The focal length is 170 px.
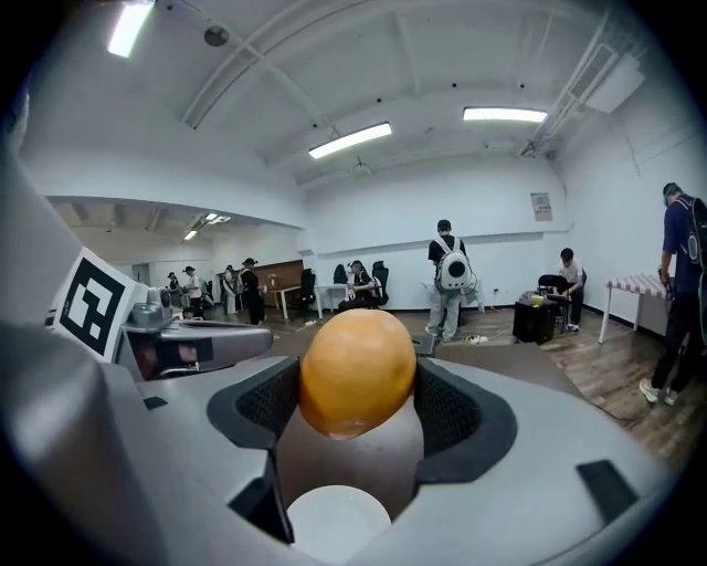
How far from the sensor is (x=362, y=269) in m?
3.29

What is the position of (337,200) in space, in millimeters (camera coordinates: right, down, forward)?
(-393, -1938, 4038)

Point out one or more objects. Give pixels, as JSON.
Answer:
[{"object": "fruit", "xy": [358, 371]}, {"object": "white plate", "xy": [337, 526]}]

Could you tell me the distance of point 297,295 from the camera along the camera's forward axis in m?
4.58

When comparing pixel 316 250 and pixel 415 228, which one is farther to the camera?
pixel 316 250

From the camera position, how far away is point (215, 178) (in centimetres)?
208.3

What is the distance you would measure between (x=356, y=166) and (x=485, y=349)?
3.53m

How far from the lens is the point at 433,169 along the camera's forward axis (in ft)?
9.94

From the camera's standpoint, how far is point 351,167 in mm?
3422

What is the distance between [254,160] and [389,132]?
2661mm

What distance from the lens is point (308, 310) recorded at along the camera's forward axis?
4681mm

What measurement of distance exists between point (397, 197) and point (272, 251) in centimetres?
424.0

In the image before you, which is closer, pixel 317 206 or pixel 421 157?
pixel 421 157

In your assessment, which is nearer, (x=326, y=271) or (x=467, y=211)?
(x=467, y=211)

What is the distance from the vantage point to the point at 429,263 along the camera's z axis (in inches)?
134.63

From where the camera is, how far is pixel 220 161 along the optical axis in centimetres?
209.2

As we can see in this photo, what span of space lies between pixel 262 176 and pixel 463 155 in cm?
426.6

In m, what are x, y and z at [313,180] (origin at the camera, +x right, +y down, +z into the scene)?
(-0.990, -2.396, 3.793)
